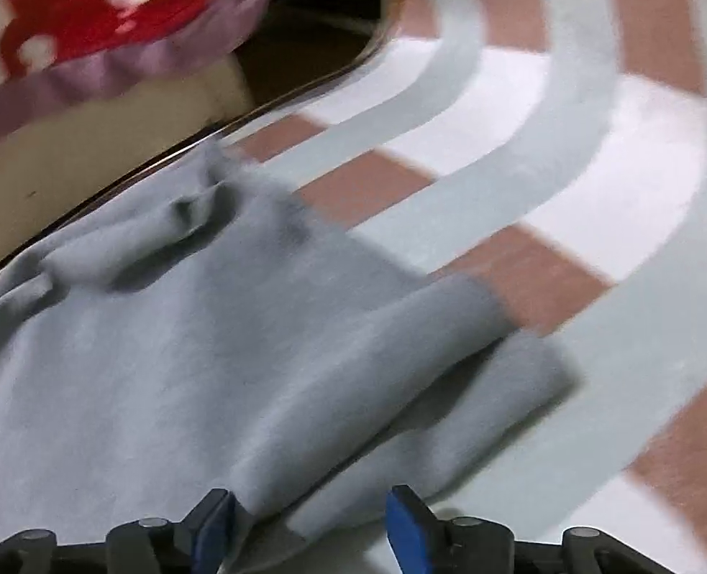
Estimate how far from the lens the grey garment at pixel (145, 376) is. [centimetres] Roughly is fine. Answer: Approximately 25 cm.
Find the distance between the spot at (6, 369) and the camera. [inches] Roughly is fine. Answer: Approximately 11 in.
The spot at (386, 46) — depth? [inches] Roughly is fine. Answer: Approximately 19 in.
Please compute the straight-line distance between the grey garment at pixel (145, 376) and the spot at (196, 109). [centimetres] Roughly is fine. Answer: Approximately 32 cm.
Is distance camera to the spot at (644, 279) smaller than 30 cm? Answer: Yes.
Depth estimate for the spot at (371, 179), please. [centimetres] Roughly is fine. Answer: Approximately 33 cm.
